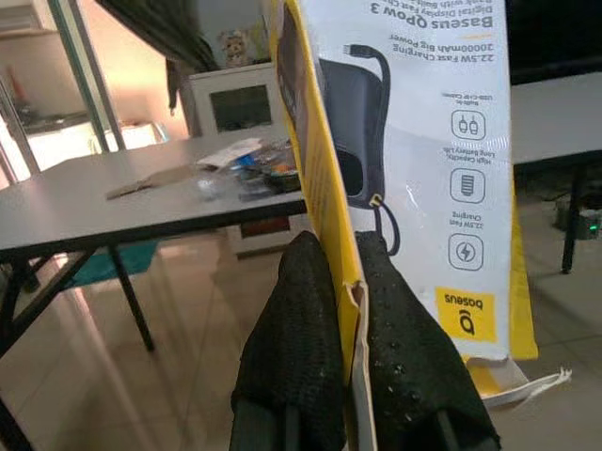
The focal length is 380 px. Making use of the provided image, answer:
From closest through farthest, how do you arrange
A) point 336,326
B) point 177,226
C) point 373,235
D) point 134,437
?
point 336,326 < point 373,235 < point 177,226 < point 134,437

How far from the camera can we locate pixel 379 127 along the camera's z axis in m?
0.12

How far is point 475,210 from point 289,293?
0.259ft

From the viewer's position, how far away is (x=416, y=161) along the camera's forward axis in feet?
0.41

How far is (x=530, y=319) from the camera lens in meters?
0.12

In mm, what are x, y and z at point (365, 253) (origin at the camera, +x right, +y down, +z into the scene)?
(14, 6, 85)

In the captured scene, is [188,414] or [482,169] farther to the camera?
[188,414]

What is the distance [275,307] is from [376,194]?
60 millimetres

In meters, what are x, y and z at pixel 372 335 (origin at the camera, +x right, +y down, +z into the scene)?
(0.012, 0.018, 0.062)

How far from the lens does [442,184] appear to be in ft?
0.41

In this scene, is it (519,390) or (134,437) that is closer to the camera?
(519,390)

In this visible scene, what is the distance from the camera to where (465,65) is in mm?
129

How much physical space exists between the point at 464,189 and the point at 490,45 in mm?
51

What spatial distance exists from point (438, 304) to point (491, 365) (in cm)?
2.2

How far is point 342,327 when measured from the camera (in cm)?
6.8

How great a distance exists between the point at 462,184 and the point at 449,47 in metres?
0.05

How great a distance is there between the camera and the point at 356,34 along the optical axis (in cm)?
12.6

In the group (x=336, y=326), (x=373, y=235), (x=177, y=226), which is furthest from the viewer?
(x=177, y=226)

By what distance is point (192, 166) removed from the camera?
74.0 cm

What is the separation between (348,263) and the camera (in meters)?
0.07

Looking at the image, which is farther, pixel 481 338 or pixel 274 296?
pixel 481 338

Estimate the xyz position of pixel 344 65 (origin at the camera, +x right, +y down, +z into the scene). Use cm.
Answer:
(1.4, -5.2, 12.2)

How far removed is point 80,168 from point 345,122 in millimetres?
984
